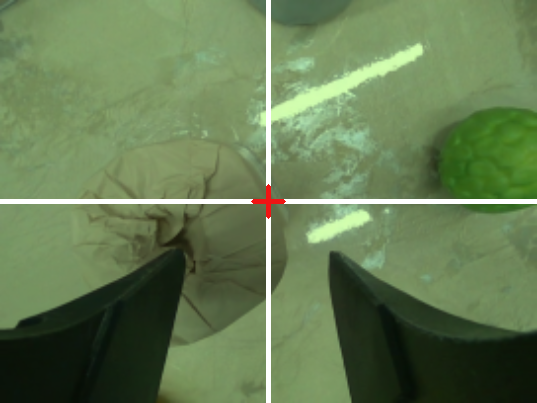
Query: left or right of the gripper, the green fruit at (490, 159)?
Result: right
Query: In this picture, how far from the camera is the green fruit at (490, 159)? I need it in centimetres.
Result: 20.2 centimeters
